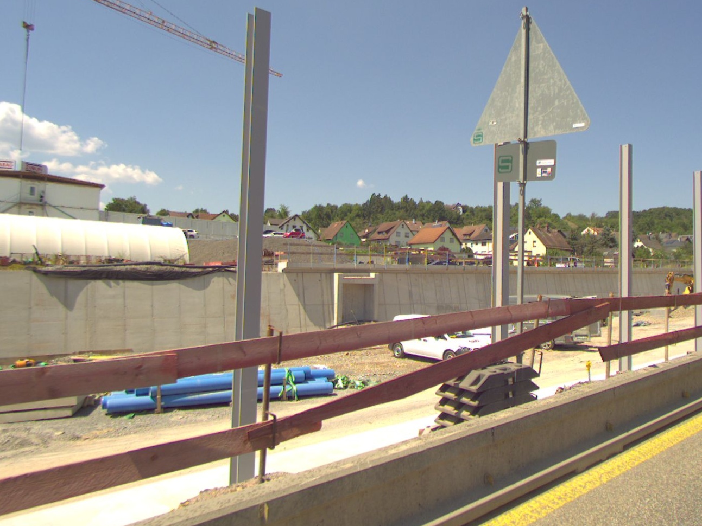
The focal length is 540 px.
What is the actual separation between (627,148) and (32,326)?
2353 cm

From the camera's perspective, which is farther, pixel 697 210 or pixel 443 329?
pixel 443 329

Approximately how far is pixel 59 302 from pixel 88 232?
3317 centimetres

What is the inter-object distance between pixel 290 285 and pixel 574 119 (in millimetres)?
28035

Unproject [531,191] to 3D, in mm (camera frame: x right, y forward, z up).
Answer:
(1540, 4481, 588)

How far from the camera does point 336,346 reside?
103 feet

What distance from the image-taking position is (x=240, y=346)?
2909cm

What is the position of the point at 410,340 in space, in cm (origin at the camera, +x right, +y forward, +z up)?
(259, 2317, -322)

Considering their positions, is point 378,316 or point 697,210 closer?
point 697,210

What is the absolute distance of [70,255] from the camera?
52.8 meters

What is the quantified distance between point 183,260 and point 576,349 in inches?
1742

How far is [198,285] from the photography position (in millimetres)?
28378

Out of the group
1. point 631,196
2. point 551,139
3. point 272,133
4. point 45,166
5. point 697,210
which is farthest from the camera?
point 45,166

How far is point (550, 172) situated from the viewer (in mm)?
4390

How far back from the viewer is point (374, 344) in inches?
1315

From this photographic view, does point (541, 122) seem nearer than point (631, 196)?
Yes

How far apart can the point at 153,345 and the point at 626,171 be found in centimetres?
2200

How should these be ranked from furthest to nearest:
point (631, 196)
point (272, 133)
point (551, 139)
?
1. point (631, 196)
2. point (272, 133)
3. point (551, 139)

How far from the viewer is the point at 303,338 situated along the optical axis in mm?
31503

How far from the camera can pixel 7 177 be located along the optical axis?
6620 cm

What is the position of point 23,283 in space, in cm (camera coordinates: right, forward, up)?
(-1385, 2378, -81)

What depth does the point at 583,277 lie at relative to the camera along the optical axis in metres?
52.1

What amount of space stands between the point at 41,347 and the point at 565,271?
42.9 metres
